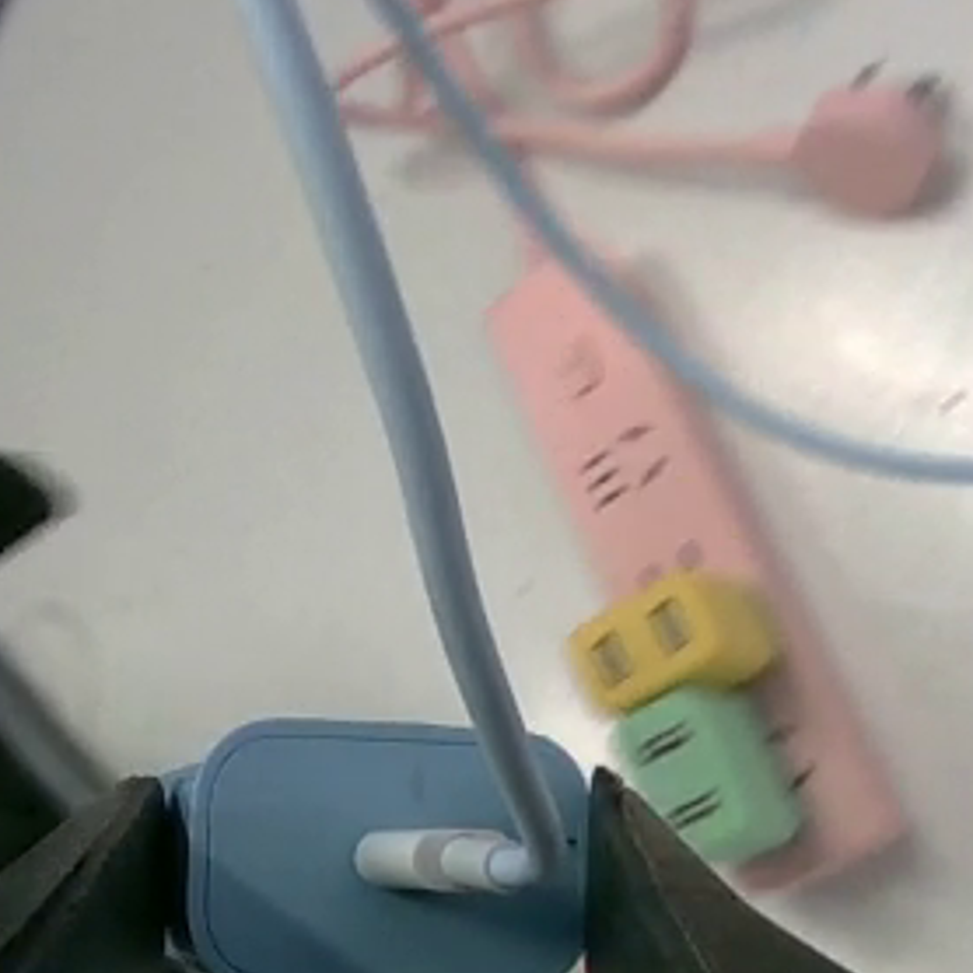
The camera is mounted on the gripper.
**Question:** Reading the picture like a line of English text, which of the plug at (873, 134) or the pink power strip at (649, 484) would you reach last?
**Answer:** the plug

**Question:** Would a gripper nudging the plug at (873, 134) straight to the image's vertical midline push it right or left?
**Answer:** left

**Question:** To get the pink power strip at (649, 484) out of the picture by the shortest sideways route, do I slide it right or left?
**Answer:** right

